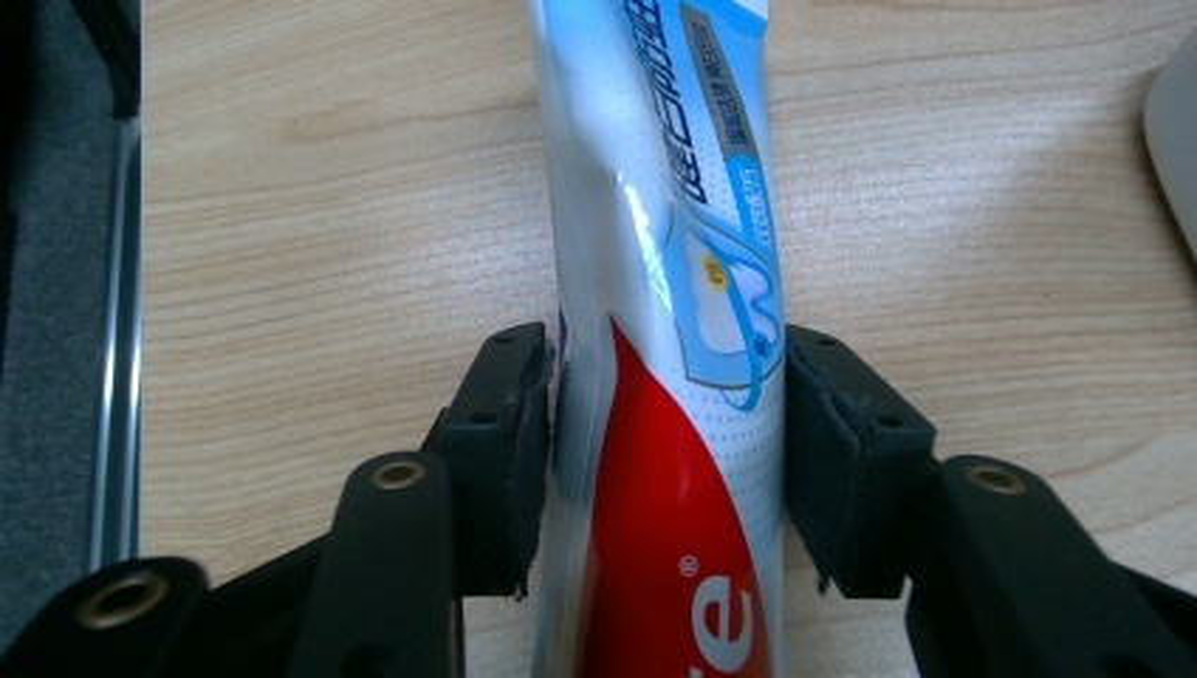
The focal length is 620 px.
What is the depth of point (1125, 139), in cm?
11.0
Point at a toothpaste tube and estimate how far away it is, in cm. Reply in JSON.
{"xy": [662, 538], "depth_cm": 7.1}
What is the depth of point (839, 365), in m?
0.08
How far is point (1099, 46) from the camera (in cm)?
11.4
